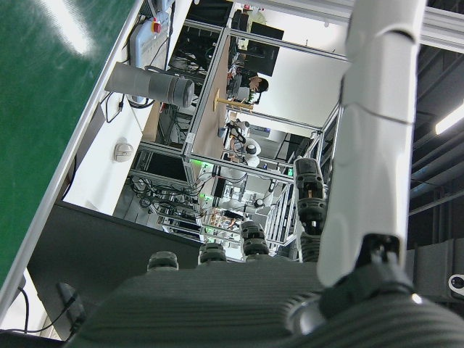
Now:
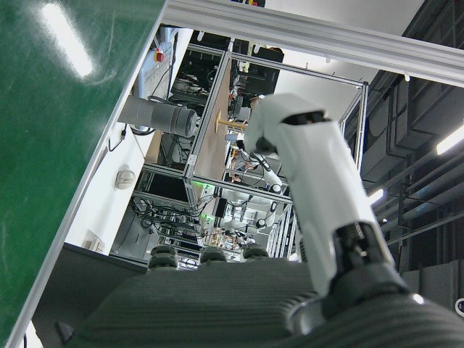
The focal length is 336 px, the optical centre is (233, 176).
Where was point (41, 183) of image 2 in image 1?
[39, 116]
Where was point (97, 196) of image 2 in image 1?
[95, 168]
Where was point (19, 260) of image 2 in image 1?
[20, 190]
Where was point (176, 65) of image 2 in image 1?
[173, 37]
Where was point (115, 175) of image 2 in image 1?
[113, 148]
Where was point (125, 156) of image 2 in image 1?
[122, 128]
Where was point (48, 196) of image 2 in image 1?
[47, 131]
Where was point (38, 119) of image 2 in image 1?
[34, 47]
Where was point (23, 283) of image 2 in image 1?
[24, 214]
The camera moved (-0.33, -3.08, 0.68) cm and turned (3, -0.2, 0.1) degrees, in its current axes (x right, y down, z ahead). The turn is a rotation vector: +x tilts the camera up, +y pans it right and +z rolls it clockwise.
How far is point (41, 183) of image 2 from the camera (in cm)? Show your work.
Same point in image 1: (39, 116)
Lens distortion: small
Without the rotation = (39, 116) rotated by (-3, 0.2, -0.1) degrees = (42, 134)
Shift in y = 134 − 183 = -49 px
Pixels from centre = 134 − 176 = -42 px
Depth = (focal length × move down − pixels from centre × move ahead) / shift = (336 × (-3.08) − (-42) × 0.68) / (-49) = (-1034.88 − (-28.56)) / (-49) = -1006.32 / (-49) = 20.5 cm
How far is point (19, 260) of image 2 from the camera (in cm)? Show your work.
Same point in image 1: (20, 190)
Lens distortion: small
Without the rotation = (20, 190) rotated by (-3, 0.2, -0.1) degrees = (21, 208)
Shift in y = 208 − 260 = -52 px
Pixels from centre = 208 − 176 = 32 px
Depth = (focal length × move down − pixels from centre × move ahead) / shift = (336 × (-3.08) − 32 × 0.68) / (-52) = (-1034.88 − 21.76) / (-52) = -1056.64 / (-52) = 20.3 cm
